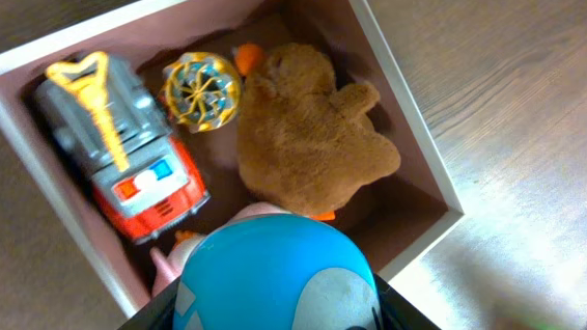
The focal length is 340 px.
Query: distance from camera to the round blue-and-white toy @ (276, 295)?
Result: ~6.9 centimeters
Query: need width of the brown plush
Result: ~9.0 centimeters
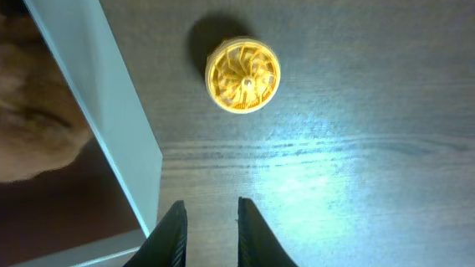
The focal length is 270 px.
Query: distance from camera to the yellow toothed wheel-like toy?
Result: ~18.3 centimeters
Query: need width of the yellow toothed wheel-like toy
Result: ~5.2 centimeters
